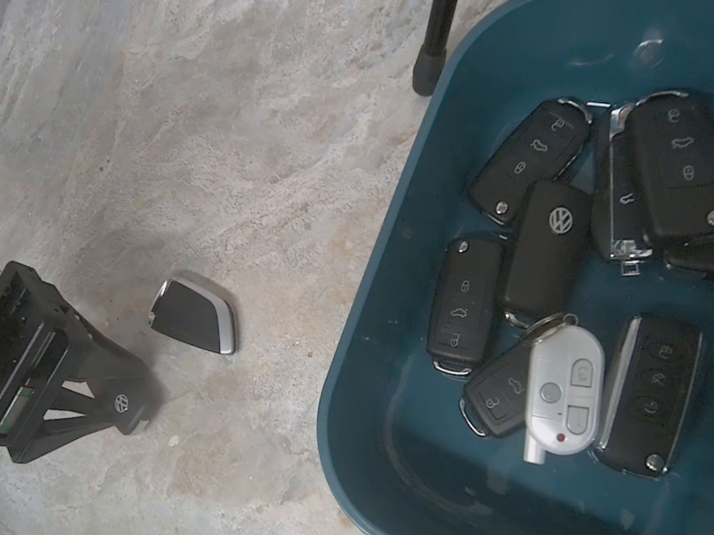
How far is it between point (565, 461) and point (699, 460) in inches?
2.14

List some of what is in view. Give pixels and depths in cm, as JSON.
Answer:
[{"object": "fobs", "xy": [544, 245], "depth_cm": 25.2}, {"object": "silver-edged fob", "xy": [195, 322], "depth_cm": 33.5}, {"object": "storage box", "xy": [379, 288], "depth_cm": 24.2}]

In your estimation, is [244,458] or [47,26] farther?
[47,26]

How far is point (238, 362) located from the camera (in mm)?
330

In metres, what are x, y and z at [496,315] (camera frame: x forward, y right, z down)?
(0.263, 0.074, 0.026)

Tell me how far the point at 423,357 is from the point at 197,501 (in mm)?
180

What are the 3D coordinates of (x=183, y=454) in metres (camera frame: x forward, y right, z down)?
(0.327, -0.123, 0.124)

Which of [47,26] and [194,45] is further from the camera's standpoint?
[47,26]

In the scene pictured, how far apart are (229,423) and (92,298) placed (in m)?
0.180

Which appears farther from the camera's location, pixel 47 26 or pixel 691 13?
pixel 47 26

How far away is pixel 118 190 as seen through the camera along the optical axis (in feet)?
1.402

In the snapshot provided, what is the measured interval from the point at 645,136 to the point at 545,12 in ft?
0.238

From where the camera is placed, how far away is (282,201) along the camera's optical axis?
1.163 feet

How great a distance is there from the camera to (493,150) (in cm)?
29.1

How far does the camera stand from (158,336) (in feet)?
1.196

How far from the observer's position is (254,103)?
15.41 inches

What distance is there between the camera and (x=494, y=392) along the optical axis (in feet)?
0.807

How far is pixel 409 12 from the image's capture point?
14.02 inches
